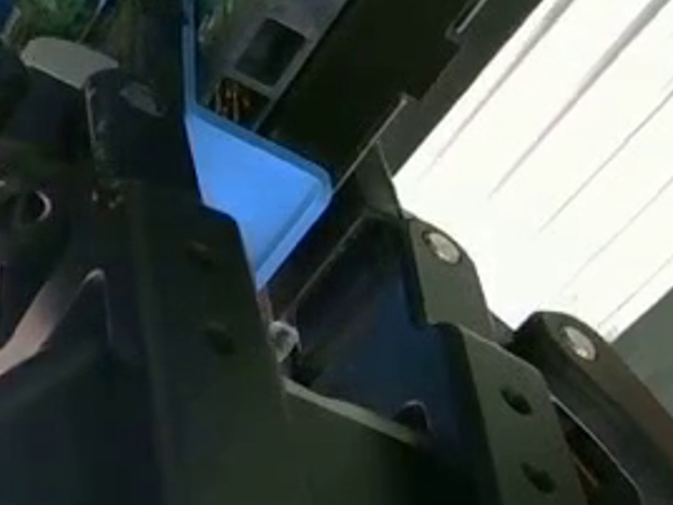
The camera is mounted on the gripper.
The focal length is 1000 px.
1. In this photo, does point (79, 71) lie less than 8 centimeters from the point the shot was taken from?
No.
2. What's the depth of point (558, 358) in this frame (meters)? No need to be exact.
Approximately 0.12 meters.
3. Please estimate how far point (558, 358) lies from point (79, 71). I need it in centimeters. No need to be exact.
Approximately 7 centimeters.
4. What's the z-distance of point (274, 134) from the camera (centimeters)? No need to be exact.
Approximately 13 centimeters.
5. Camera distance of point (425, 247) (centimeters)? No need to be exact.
Approximately 13 centimeters.
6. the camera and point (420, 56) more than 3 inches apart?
Yes.
